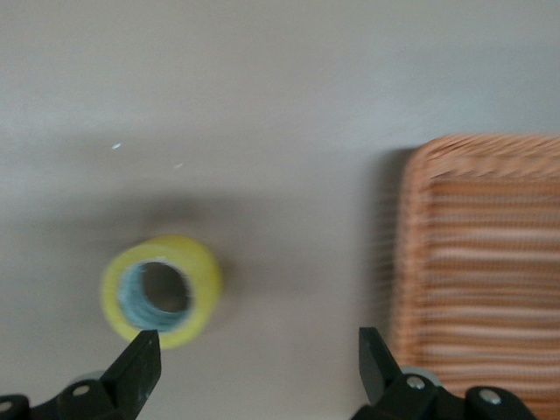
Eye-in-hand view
- Locate the basket with one point. If something is missing from the image, reply n/a.
- [482, 272]
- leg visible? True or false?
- false
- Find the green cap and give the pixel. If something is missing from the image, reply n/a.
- n/a
- Where in the image can you see the tape? If something is missing from the image, reply n/a.
- [160, 292]
